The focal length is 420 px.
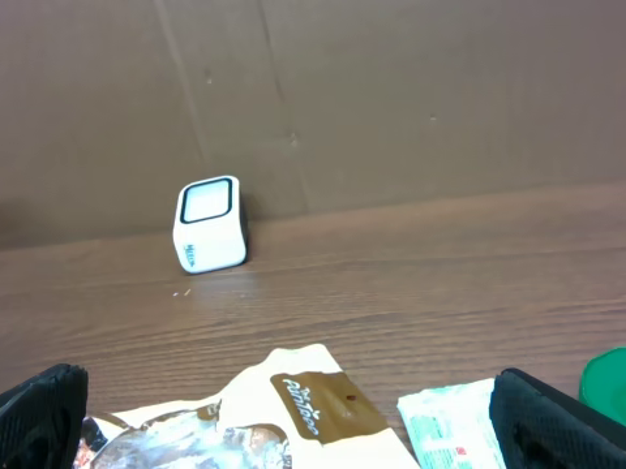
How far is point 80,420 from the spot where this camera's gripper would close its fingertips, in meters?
0.047

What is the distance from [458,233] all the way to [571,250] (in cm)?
11.6

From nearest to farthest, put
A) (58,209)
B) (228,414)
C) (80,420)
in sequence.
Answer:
(80,420) → (228,414) → (58,209)

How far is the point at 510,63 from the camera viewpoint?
0.510 meters

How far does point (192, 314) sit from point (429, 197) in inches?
14.17

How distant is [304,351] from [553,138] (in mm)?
417

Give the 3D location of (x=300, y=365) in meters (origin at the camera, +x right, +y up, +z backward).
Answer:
(-0.010, -0.107, -0.346)

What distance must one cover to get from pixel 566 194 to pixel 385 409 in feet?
1.277

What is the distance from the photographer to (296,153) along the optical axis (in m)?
0.615

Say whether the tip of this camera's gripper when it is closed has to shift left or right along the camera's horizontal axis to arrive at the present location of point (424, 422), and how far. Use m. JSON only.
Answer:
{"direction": "right", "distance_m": 0.074}

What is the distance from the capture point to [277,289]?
0.477 m

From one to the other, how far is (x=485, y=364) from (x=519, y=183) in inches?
13.14

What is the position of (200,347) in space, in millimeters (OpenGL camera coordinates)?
(-111, -111, -412)

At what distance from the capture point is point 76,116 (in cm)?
65.7

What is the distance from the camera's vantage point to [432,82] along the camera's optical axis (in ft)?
1.762

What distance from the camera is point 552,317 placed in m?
0.354

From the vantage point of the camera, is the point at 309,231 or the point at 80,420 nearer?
the point at 80,420

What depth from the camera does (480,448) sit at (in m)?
0.241

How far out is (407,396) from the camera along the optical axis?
0.954 feet

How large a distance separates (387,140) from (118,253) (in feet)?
1.497

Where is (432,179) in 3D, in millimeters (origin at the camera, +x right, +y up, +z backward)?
(164, 77, -594)

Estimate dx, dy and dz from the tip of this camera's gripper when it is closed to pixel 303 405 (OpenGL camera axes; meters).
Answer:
(-0.002, -0.084, -0.197)

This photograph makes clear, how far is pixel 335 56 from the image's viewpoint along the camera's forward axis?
0.543 m

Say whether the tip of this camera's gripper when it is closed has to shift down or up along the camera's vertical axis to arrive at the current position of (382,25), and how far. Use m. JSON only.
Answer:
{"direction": "up", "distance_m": 0.289}

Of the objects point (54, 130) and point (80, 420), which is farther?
point (54, 130)

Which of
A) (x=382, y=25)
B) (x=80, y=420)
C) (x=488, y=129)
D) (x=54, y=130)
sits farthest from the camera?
(x=54, y=130)
